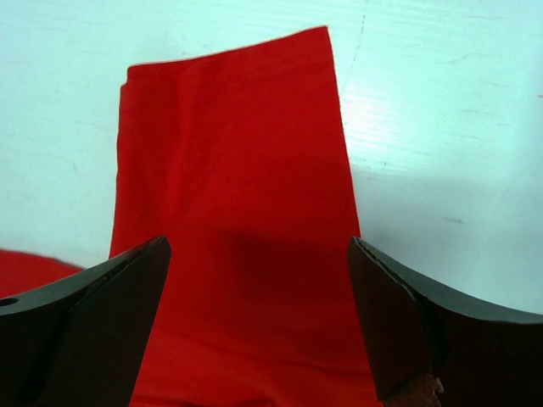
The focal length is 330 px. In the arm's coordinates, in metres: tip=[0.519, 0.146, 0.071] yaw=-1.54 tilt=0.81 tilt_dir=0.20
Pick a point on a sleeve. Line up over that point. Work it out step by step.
Sleeve: at (238, 127)
Going straight down, the gripper lands at: (275, 229)
Error right in the picture ≈ -0.022 m
Error up in the picture ≈ 0.060 m
Picture right, in the arm's axes = (cos(yaw), sin(yaw)) = (cos(-1.54), sin(-1.54)) = (0.031, -1.000)
Picture up, in the arm's axes = (-sin(yaw), cos(yaw)) = (1.000, 0.031)
Move = error right × picture right + error up × picture up = -0.022 × (0.031, -1.000) + 0.060 × (1.000, 0.031) = (0.059, 0.024) m
New position = tip + move = (0.519, 0.146) + (0.059, 0.024) = (0.578, 0.170) m
Distance to move = √(0.059² + 0.024²) = 0.064 m
Lined up before the move (within 0.02 m)? 0.064 ≥ 0.02, so no
